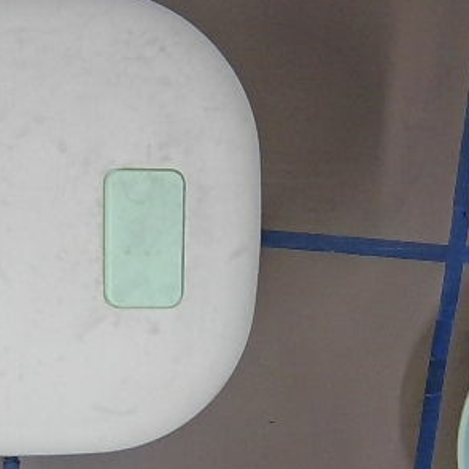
[request] would the green button at (145,201) be more than 5 centimetres across
(yes/no)
[reply] no
[request] What's the physical length of the green button at (145,201)? Roughly is fine.
[reply] 4 centimetres
[request] Distance of the green button at (145,201) from the lens? Roughly is fine.
[reply] 23 centimetres
